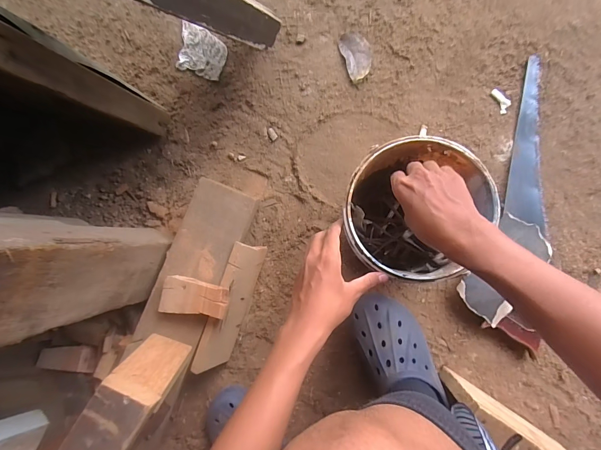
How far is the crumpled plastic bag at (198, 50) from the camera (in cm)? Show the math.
Opposite edges: (181, 37), (227, 53)
Real span: about 9.8 cm
Apparent span = sqrt((227 - 181)^2 + (53 - 37)^2) = 49 px
Focal length: about 320 px
Depth = focal length * real span / apparent span = 320 * 9.8 / 49 = 64.0 cm
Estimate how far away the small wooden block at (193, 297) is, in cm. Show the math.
Opposite edges: (161, 293), (228, 301)
Real span: about 10.9 cm
Apparent span = sqrt((228 - 161)^2 + (301 - 293)^2) = 67 px
Depth = focal length * real span / apparent span = 320 * 10.9 / 67 = 52.1 cm
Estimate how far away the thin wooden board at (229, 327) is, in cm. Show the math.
Opposite edges: (252, 246), (208, 370)
Real span: about 23.3 cm
Apparent span = sqrt((252 - 208)^2 + (370 - 246)^2) = 132 px
Depth = focal length * real span / apparent span = 320 * 23.3 / 132 = 56.5 cm
